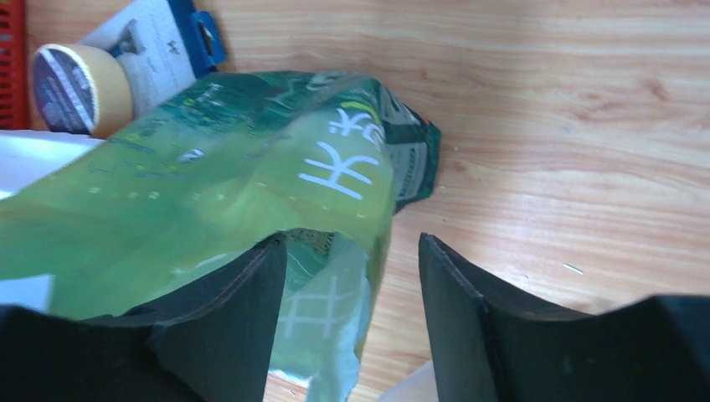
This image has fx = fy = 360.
Is the point at column 184, row 312 further back in the scene than the point at column 680, row 233? (Y/N) N.
Please report the distance between the lens and the point at column 384, row 311. Reply in plain English. The camera is 374mm from the point at column 384, row 311.
Could you check which is nearer to the camera, the point at column 470, row 281 or the point at column 76, row 59? Reply in plain English. Looks like the point at column 470, row 281.
